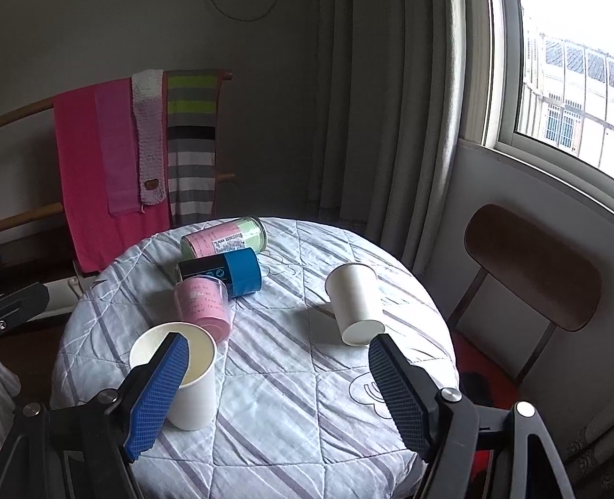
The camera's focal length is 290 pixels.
Let me know the depth of pixel (302, 25).
Answer:
By my estimate, pixel (302, 25) is 124.5 cm from the camera.
What's the z-distance of pixel (245, 132) from the camera?
Answer:
Along the camera's viewing axis, pixel (245, 132) is 138.2 cm out.
At what distance from the camera does pixel (509, 281) appear?
Answer:
The distance between the lens and pixel (509, 281) is 62.7 cm.
Looking at this photo, what's the depth of pixel (397, 293)?
Answer:
From where the picture was taken, pixel (397, 293) is about 43.2 cm away.
Guess how far pixel (313, 123) is from the lens.
Answer:
The distance from the camera to pixel (313, 123) is 151.0 cm.
which is nearer, pixel (210, 257) or pixel (300, 364)
Answer:
Depth-wise, of pixel (210, 257) and pixel (300, 364), the nearer is pixel (300, 364).
